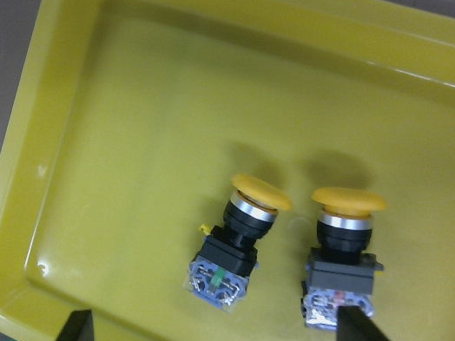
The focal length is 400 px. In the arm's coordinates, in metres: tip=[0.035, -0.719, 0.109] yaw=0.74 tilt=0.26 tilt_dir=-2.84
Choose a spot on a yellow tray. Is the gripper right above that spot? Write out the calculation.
Yellow tray: pixel (175, 76)
Where the gripper would land: (234, 270)
Error right in the picture ≈ -0.038 m
Error up in the picture ≈ 0.121 m
Picture right, in the arm's axes = (cos(yaw), sin(yaw)) = (cos(0.74), sin(0.74)) = (0.738, 0.674)
Picture up, in the arm's axes = (-sin(yaw), cos(yaw)) = (-0.674, 0.738)
Move = error right × picture right + error up × picture up = -0.038 × (0.738, 0.674) + 0.121 × (-0.674, 0.738) = (-0.110, 0.064) m
New position = tip + move = (0.035, -0.719) + (-0.110, 0.064) = (-0.075, -0.655) m
Distance to move = √((-0.110)² + 0.064²) = 0.127 m
Lined up (within 0.02 m)? 0.127 ≥ 0.02, so no
